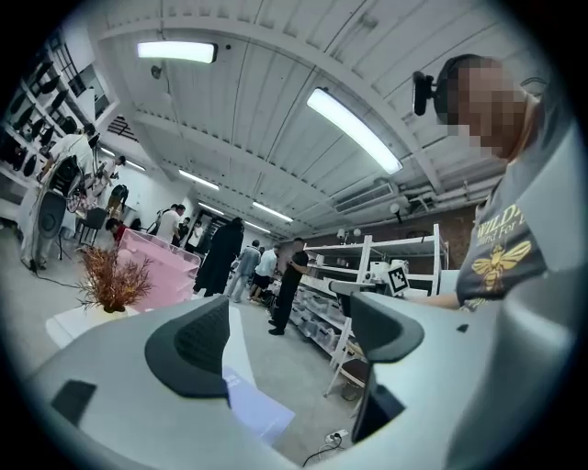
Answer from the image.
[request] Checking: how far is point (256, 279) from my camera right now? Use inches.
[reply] 143.5 in
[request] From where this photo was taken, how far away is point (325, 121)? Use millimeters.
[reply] 1403 mm
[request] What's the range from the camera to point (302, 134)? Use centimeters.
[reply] 168.4 cm
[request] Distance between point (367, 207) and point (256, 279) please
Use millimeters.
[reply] 3224 mm
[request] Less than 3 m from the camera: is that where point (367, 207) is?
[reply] Yes
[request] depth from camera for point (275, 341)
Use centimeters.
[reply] 188.5 cm
